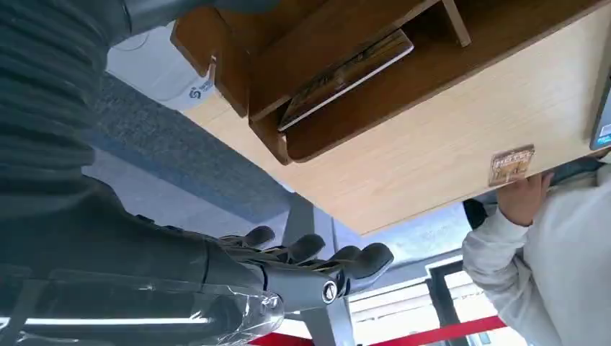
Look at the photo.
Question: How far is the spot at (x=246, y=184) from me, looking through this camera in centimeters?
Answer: 176

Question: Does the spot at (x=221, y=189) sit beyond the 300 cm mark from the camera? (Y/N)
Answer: N.

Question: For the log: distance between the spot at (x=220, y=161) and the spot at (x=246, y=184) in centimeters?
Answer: 25

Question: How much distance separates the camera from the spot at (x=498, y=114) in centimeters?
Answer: 37

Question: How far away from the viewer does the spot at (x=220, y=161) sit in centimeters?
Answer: 156

